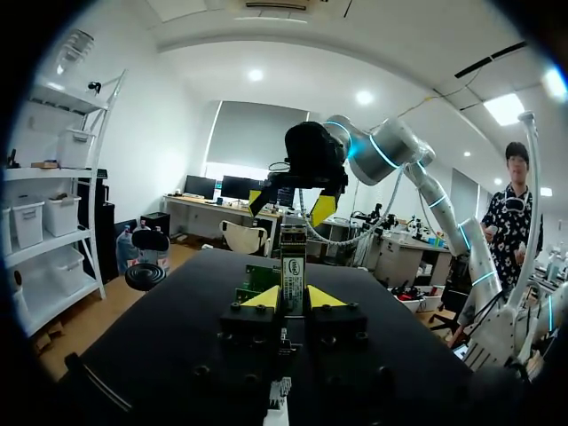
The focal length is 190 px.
Operator: Give the range difference of pixel (416, 128) relative to pixel (154, 297). Use m. Digits only.
Robot: 2.01
Operator: Does the module at pixel (293, 268) appear closer to the camera than pixel (413, 272) in this picture? Return a boolean.
Robot: True
Operator: Work out how far pixel (145, 255) is from the camera's viewpoint. Use m. Digits only.
Robot: 1.49
